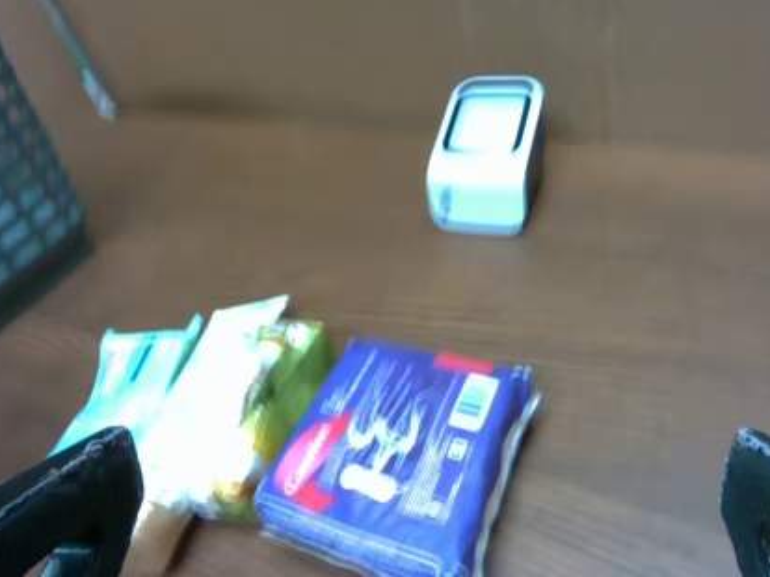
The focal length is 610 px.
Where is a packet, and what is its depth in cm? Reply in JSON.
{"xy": [385, 481], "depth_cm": 31.4}
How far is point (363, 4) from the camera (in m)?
0.658
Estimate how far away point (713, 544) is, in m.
0.312
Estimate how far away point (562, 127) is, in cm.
64.0
